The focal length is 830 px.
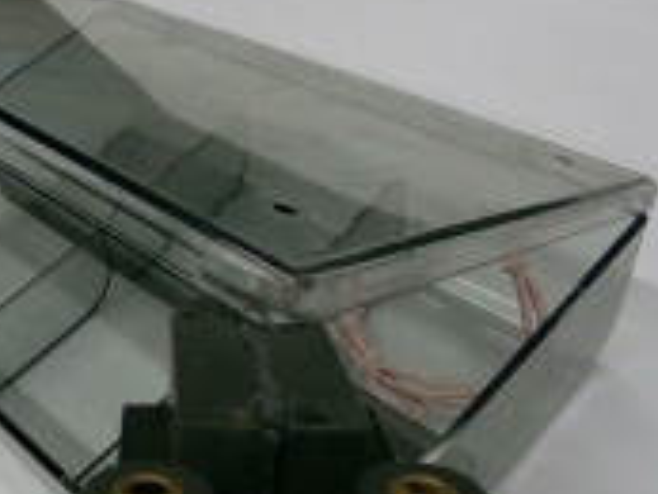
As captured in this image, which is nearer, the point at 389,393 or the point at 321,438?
the point at 321,438

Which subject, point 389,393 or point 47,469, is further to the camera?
point 389,393

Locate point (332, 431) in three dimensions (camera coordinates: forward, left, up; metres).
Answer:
(0.075, 0.000, -0.017)

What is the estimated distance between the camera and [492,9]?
33.2cm

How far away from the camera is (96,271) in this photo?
235 millimetres

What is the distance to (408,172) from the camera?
162mm

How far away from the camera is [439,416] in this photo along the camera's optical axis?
208 millimetres

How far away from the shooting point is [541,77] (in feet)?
0.98

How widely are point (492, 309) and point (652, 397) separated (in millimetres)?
43

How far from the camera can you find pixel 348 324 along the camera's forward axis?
22.9 centimetres

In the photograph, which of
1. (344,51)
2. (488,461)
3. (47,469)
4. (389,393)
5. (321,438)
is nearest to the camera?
(321,438)

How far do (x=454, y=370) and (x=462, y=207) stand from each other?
0.278ft

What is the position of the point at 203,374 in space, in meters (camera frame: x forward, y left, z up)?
(0.083, 0.013, -0.013)

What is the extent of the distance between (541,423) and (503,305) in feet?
0.13

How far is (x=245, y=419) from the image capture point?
0.248 ft

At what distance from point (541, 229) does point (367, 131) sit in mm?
45

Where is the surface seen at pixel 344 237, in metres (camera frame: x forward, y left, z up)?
(0.105, -0.001, 0.001)

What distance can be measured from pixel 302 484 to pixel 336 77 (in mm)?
174

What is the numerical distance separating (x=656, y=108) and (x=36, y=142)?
211 millimetres

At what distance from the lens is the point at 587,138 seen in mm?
276

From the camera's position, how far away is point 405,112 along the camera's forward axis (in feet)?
0.70

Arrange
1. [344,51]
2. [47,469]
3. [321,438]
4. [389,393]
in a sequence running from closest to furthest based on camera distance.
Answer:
1. [321,438]
2. [47,469]
3. [389,393]
4. [344,51]

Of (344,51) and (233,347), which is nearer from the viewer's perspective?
(233,347)
